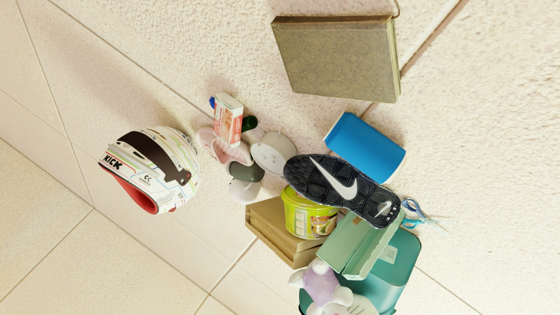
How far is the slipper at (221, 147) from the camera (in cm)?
107.7
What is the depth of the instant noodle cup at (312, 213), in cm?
94.2
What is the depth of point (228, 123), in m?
0.93
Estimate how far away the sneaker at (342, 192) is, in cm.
84.0
